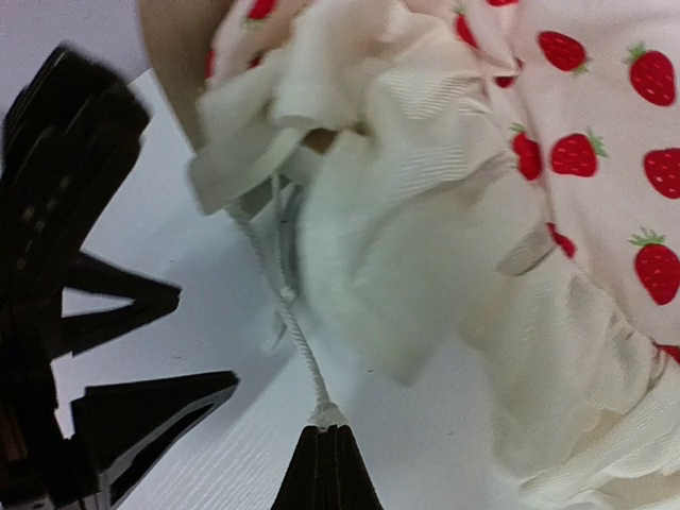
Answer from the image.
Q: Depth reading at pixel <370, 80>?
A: 120 mm
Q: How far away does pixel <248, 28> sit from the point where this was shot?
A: 121 mm
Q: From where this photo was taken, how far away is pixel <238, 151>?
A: 118 mm
